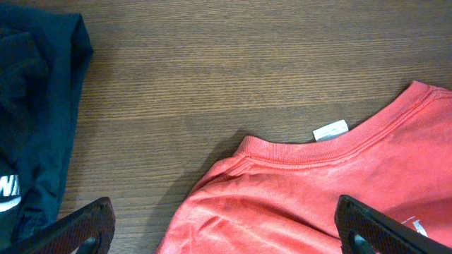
> Suppose the gripper grabbed at its current spot and missed the small white tag at pixel (x=332, y=130); from the camera's view, was the miss to the right or left of the small white tag at pixel (x=332, y=130)?
left
> From the viewpoint of someone looking out from the camera, is the logo at pixel (x=11, y=193) on their left or right?
left
> If you crop this photo a little at a time from the top edge, which of the small white tag at pixel (x=332, y=130) or the logo at pixel (x=11, y=193) gets cut off first?
the small white tag
> Shifting the small white tag at pixel (x=332, y=130) which way, left or right in the camera view, would widen the horizontal gap between it and the logo at pixel (x=11, y=193)?
right
